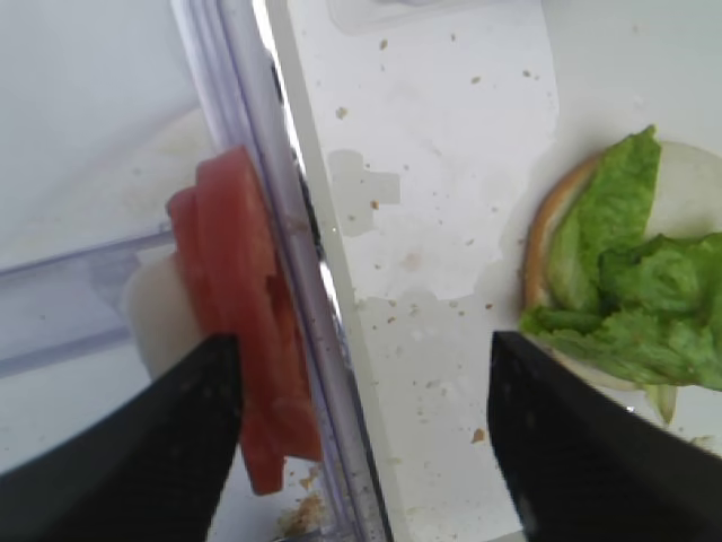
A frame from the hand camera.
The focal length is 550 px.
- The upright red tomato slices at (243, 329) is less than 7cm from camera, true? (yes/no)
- no
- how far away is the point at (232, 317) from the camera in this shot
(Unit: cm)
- 12.7cm
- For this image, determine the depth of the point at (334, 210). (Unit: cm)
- 19.0cm
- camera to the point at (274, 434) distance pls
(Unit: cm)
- 14.1cm
